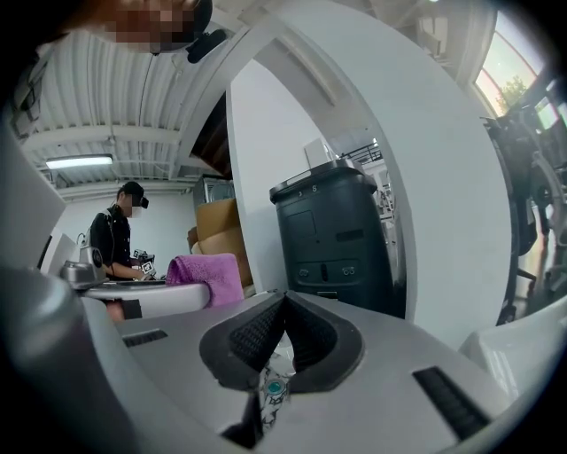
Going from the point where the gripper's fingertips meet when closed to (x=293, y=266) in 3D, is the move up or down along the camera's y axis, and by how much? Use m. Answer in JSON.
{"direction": "down", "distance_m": 0.172}

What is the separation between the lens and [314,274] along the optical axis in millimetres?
636

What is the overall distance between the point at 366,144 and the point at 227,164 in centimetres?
543.6

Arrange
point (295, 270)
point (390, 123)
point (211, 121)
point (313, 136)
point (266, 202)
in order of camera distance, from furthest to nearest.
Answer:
point (313, 136) → point (211, 121) → point (266, 202) → point (295, 270) → point (390, 123)

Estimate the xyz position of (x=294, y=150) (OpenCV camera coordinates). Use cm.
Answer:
(12.6, -90.8, 148.7)

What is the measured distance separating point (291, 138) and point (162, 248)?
3.24m

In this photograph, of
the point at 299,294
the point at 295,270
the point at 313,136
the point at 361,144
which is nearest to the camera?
the point at 299,294

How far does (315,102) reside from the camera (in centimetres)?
345.8

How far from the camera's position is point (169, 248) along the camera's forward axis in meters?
2.41

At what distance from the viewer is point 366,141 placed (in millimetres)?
4383

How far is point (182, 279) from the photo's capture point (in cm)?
10.1

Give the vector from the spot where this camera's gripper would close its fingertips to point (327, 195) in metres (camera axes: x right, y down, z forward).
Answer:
(0.201, -0.189, 0.473)

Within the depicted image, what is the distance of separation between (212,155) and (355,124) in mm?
5062

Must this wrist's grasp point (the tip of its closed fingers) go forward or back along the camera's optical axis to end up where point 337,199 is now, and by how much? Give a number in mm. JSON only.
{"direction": "forward", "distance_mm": 452}

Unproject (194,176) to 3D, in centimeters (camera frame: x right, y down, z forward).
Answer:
(-190.1, -105.3, 243.8)

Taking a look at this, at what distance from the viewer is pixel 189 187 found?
8.768 feet

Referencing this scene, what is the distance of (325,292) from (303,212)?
411mm

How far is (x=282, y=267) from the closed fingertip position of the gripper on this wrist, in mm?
896

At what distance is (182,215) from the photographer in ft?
9.09

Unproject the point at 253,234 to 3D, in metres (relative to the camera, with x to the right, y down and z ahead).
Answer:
(-0.196, 0.057, 0.851)

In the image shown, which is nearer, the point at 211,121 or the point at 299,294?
the point at 299,294

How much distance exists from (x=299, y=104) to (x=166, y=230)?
393.7 cm

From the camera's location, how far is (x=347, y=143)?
468.5cm

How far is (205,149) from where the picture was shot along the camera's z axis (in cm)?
186.7

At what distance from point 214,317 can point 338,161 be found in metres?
0.60

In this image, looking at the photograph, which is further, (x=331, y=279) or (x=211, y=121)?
(x=211, y=121)

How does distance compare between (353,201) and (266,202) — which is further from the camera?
(266,202)
